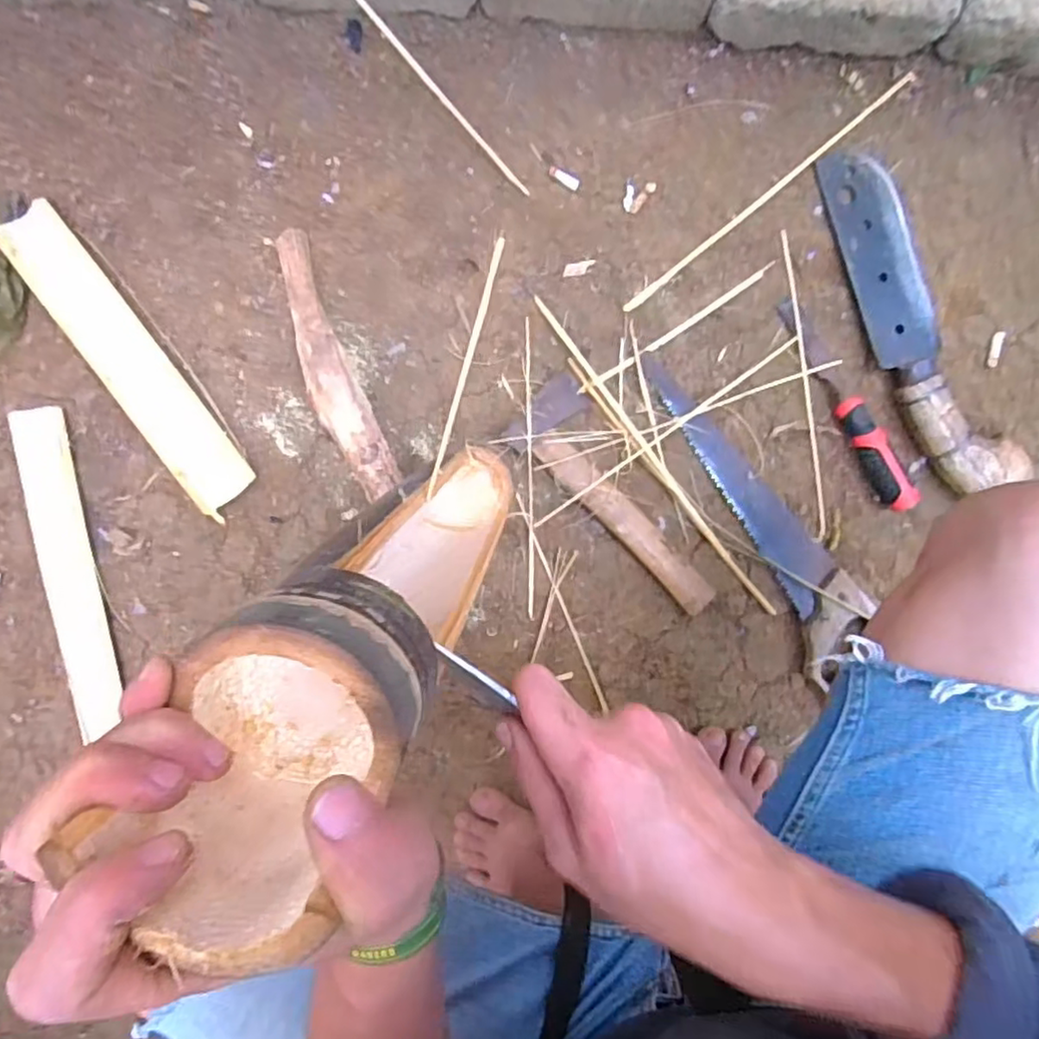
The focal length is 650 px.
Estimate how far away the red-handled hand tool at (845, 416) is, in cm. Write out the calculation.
Edges: (789, 299), (905, 512)
Physical size across the view ≈ 24.0 cm
Size in the image = √((905 − 789)² + (512 − 299)²) = 243 px
Distance = focal length × physical size / size in the image = 650 × 24.0 / 243 = 64.2 cm
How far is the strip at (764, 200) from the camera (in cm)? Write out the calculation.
Edges: (624, 313), (916, 74)
Physical size across the view ≈ 36.8 cm
Size in the image = √((916 − 624)² + (313 − 74)²) = 377 px
Distance = focal length × physical size / size in the image = 650 × 36.8 / 377 = 63.4 cm
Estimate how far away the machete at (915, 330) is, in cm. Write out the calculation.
Edges: (828, 157), (991, 488)
Physical size across the view ≈ 36.0 cm
Size in the image = √((991 − 828)² + (488 − 157)²) = 369 px
Distance = focal length × physical size / size in the image = 650 × 36.0 / 369 = 63.4 cm
